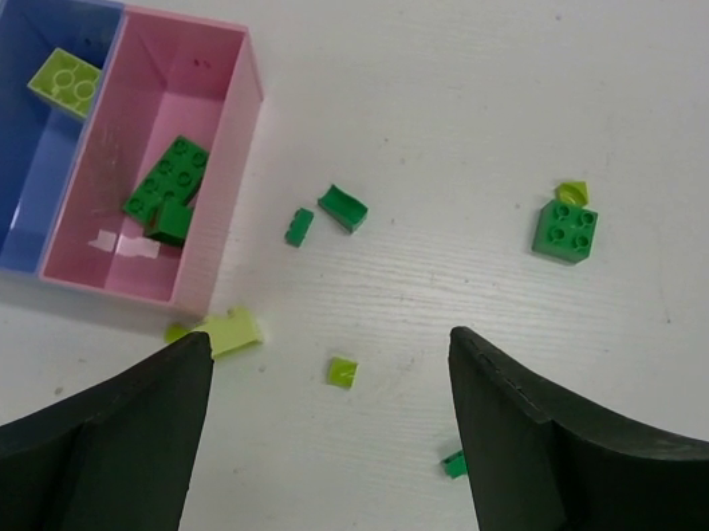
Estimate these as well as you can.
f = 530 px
Euclidean distance the dark green brick @ (566, 229) to the pink bin @ (219, 161) = 22 cm
the pink bin @ (219, 161) camera distance = 30 cm
viewer distance to the periwinkle bin @ (18, 161) = 34 cm
estimated depth of the point at (641, 107) = 38 cm
the dark green brick @ (566, 229) or the point at (493, 366) nearer camera = The point at (493, 366)
the point at (694, 286) depth from viewpoint = 36 cm
